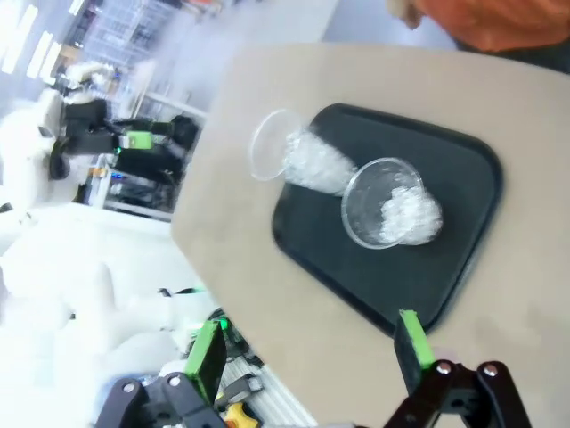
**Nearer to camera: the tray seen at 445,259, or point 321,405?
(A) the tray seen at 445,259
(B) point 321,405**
A

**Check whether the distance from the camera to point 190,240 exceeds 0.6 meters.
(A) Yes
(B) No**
A

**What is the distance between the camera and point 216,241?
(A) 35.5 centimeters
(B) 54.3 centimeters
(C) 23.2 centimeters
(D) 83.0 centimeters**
D

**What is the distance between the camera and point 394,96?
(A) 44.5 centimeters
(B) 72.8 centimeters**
A

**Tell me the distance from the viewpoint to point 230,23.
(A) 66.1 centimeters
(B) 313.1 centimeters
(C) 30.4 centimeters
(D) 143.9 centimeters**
B

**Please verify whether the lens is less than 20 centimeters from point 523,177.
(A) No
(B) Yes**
A

